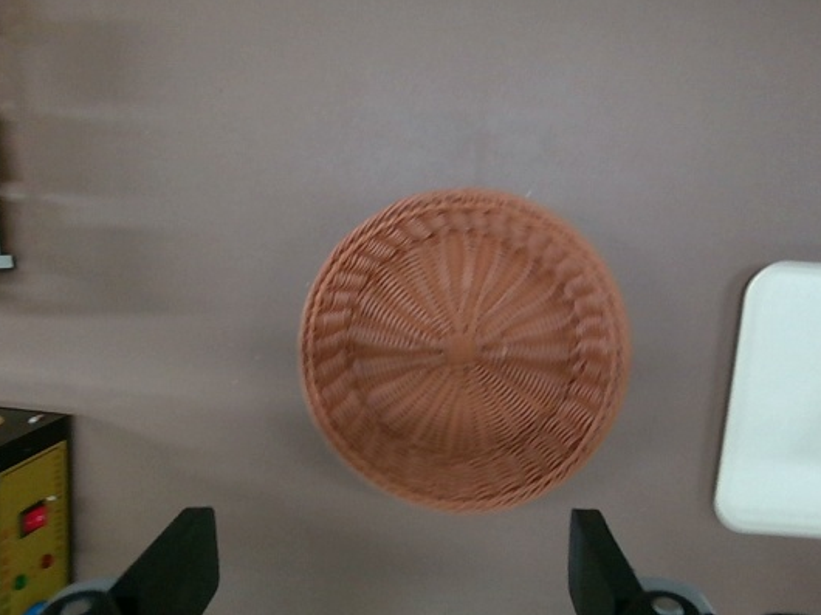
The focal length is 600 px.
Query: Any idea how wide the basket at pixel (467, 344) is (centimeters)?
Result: 29.0 cm
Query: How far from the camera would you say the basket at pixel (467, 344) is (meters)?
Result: 0.576 m
